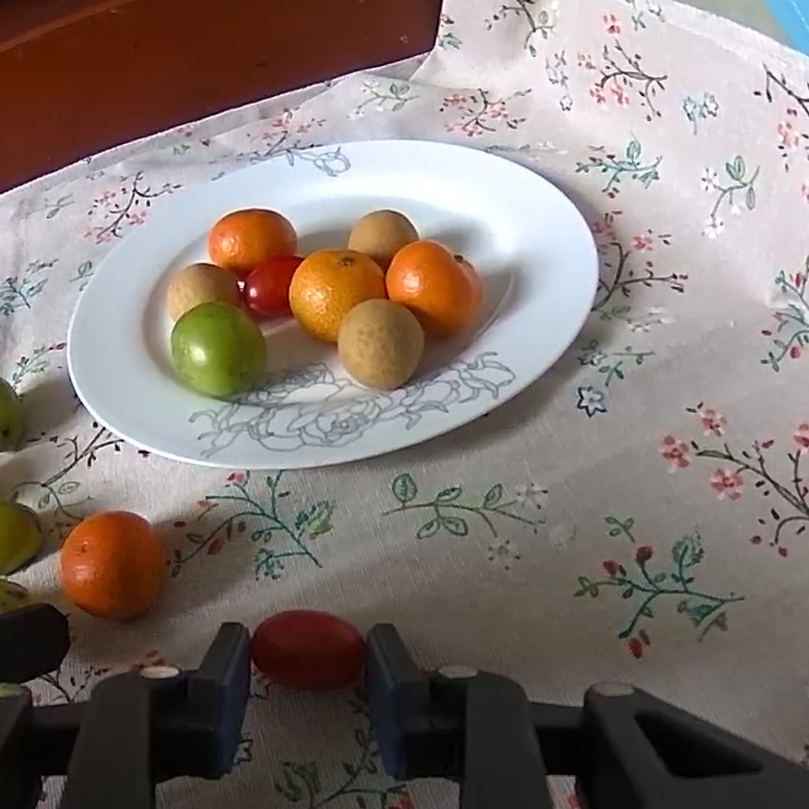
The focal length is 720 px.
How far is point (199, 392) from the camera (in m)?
0.240
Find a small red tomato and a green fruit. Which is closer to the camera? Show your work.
Small red tomato: at (300, 649), depth ≈ 14.4 cm
Green fruit: at (214, 345), depth ≈ 22.4 cm
Compare the depths: 14.4 < 22.4
Closer to the camera: small red tomato
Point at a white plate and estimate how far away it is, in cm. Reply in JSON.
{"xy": [507, 219], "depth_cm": 26.9}
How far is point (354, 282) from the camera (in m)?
0.229
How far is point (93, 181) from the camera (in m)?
0.380
